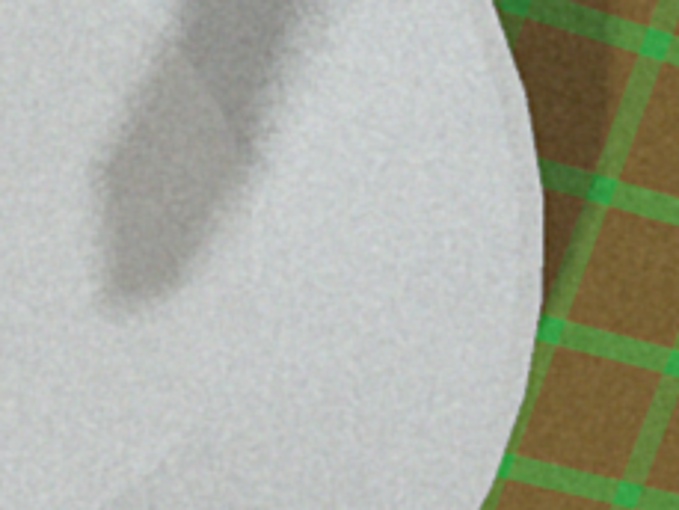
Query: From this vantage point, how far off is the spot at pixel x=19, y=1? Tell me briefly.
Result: 0.150 m or so.
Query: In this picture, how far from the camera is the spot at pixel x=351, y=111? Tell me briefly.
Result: Somewhere near 0.156 m.
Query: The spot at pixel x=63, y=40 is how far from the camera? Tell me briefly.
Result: Somewhere near 0.153 m.
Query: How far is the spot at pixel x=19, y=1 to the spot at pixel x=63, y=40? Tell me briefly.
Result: 0.007 m
